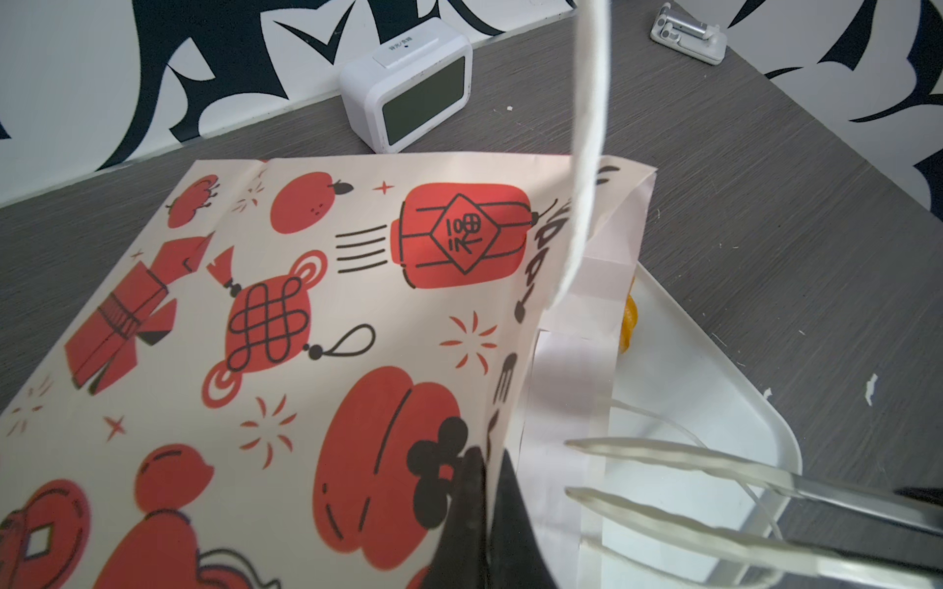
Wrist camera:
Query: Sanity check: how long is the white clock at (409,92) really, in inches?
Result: Roughly 5.5 inches at its longest.
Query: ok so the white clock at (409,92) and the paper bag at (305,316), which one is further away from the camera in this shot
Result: Farther: the white clock
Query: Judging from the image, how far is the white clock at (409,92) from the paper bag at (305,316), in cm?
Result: I get 24.7 centimeters.
